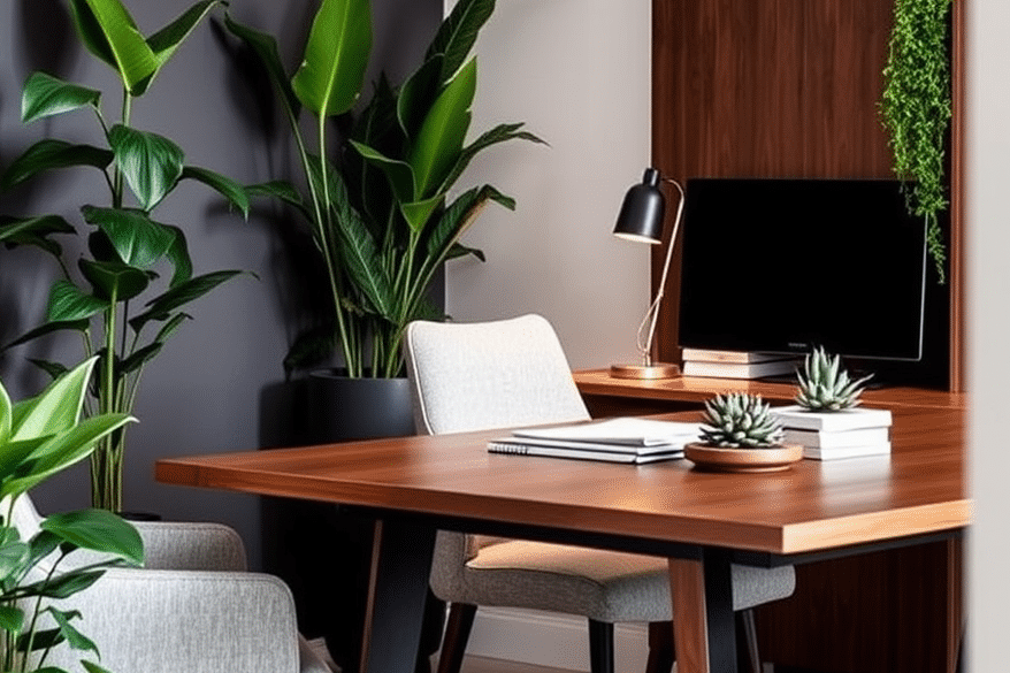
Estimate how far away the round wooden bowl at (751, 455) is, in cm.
370.9
